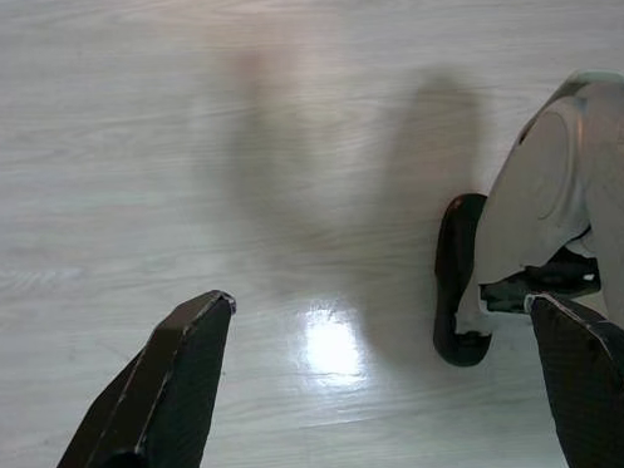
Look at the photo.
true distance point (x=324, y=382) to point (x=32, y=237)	14.4 in
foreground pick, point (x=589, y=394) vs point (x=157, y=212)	point (x=589, y=394)
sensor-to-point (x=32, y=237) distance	23.3 in
